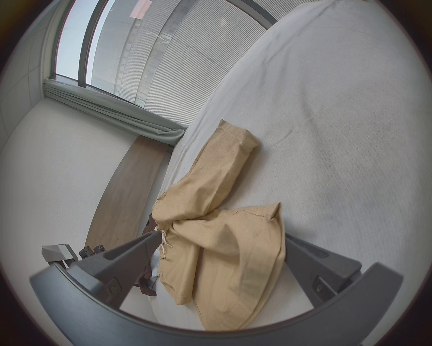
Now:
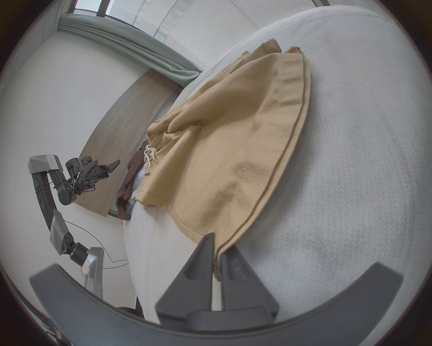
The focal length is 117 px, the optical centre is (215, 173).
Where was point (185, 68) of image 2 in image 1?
[171, 129]
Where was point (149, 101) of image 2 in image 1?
[146, 167]
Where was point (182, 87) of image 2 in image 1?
[172, 146]
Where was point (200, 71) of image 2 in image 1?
[185, 128]
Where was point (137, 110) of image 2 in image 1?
[136, 179]
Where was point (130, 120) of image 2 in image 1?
[131, 190]
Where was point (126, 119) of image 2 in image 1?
[127, 189]
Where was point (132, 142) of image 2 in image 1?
[137, 211]
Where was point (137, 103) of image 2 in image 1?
[134, 172]
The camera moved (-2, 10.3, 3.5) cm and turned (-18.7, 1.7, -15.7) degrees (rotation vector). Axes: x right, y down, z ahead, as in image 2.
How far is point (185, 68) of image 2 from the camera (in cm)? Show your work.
Match in image 1: (171, 129)
Lens distortion: too large to triangulate
Depth by eye: about 91.9 cm
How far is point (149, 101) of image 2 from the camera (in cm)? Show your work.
Match in image 1: (146, 167)
Lens distortion: too large to triangulate
Depth by eye: about 93.5 cm
